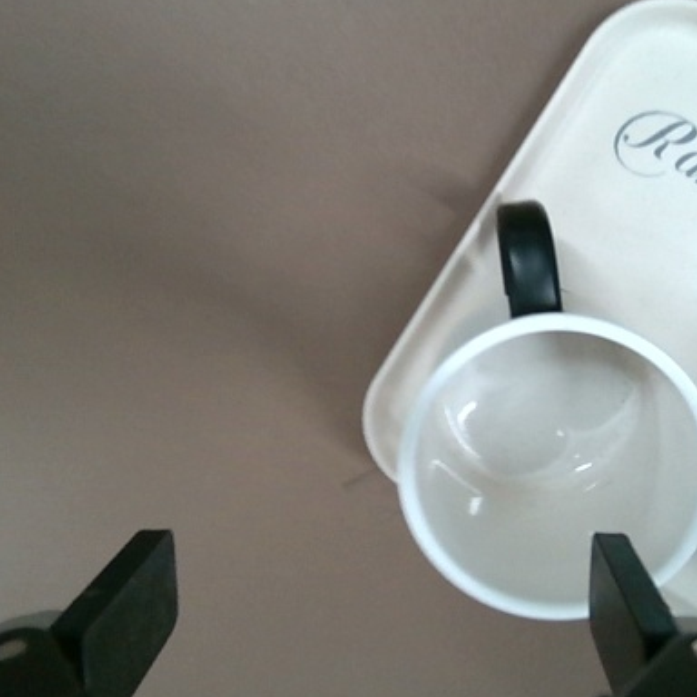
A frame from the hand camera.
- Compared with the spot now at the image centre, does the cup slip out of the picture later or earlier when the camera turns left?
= earlier
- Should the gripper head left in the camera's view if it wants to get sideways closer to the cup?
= no
